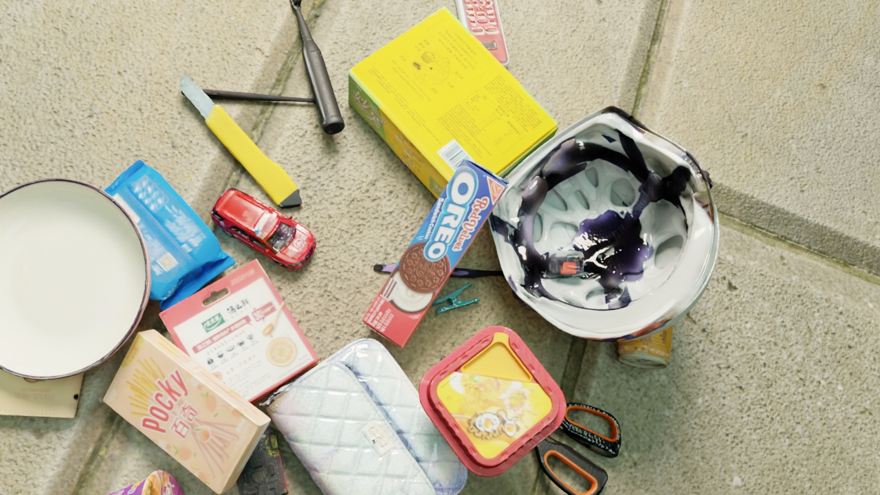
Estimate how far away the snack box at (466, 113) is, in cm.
76.2
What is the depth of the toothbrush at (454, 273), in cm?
74.2
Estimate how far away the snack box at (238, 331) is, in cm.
66.2
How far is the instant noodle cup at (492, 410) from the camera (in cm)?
63.5
